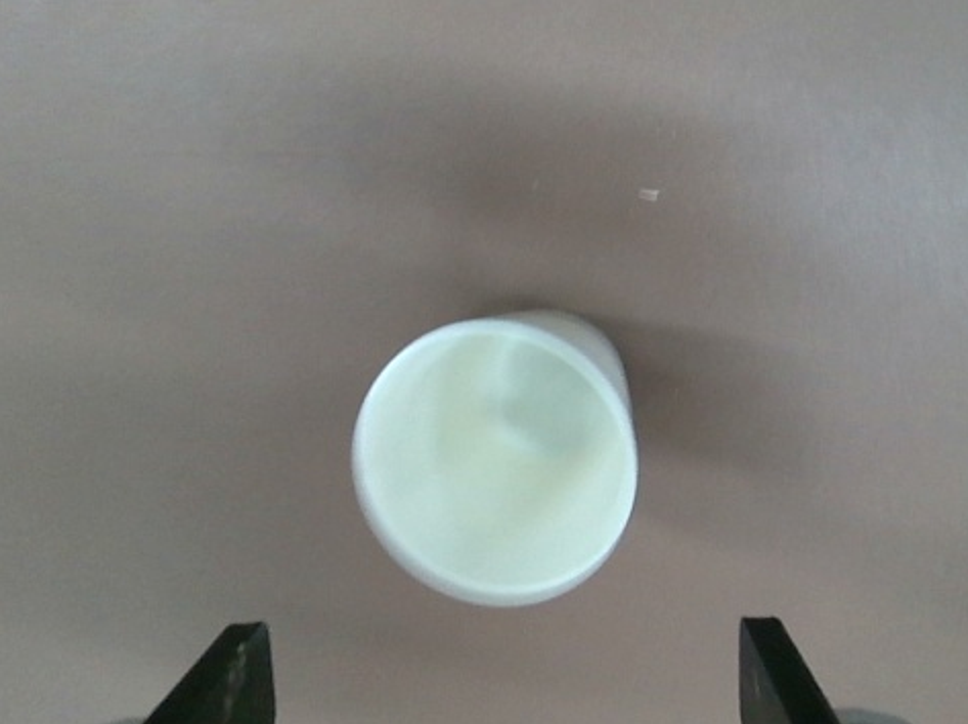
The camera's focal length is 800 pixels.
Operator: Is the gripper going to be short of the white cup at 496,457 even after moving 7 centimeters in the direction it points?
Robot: yes
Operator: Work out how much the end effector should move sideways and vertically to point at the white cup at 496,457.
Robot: left: 1.0 centimeters, up: 0.4 centimeters
